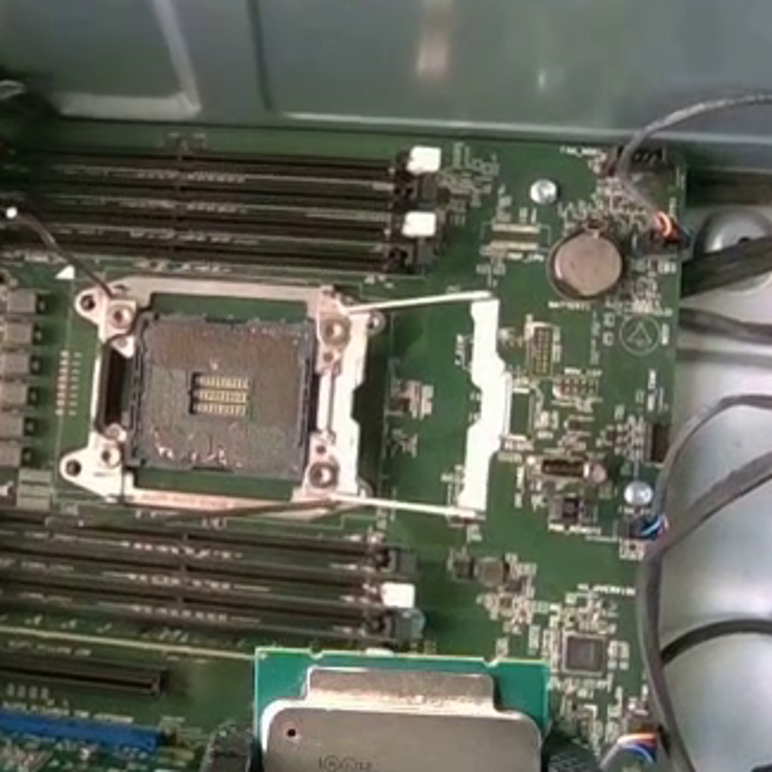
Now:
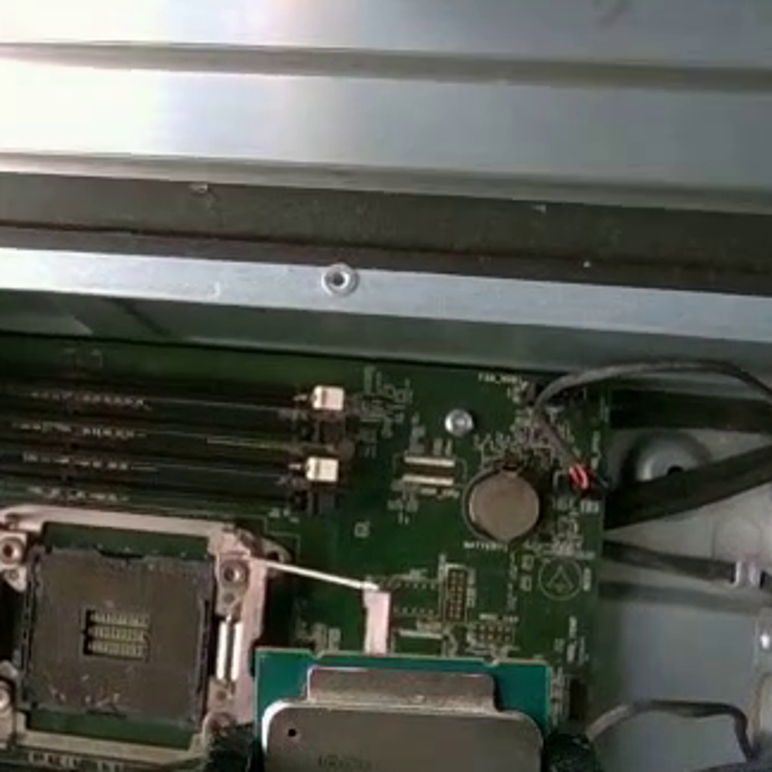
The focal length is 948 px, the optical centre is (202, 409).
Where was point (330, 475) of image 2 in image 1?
[427, 229]
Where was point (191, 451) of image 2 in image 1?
[292, 220]
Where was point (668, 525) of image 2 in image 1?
[738, 292]
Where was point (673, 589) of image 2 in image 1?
[742, 354]
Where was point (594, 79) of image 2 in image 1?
out of view
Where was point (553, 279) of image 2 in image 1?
out of view
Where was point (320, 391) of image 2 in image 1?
[417, 152]
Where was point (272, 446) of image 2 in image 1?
[367, 217]
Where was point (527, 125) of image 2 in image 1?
out of view
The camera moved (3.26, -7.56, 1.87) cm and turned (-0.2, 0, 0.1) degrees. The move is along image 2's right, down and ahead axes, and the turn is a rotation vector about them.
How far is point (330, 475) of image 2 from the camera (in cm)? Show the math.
Match in image 1: (427, 229)
Lens distortion: small
With the camera's turn undone = (427, 229) rotated by (0.2, 0, -0.1) degrees = (427, 225)
Parallax in y = 225 - 475 = -250 px
Pixels from centre = 225 - 409 = -184 px
Depth = (focal length × move down - pixels from centre × move ahead) / parallax = (948 × (-7.56) - (-184) × 1.87) / (-250) = (-7166.88 - (-344.08)) / (-250) = -6822.8 / (-250) = 27.3 cm
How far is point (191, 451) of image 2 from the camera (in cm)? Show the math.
Match in image 1: (292, 220)
Lens distortion: small
With the camera's turn undone = (292, 220) rotated by (0.2, 0, -0.1) degrees = (292, 216)
Parallax in y = 216 - 451 = -235 px
Pixels from centre = 216 - 409 = -193 px
Depth = (focal length × move down - pixels from centre × move ahead) / parallax = (948 × (-7.56) - (-193) × 1.87) / (-235) = (-7166.88 - (-360.91)) / (-235) = -6805.97 / (-235) = 29.0 cm
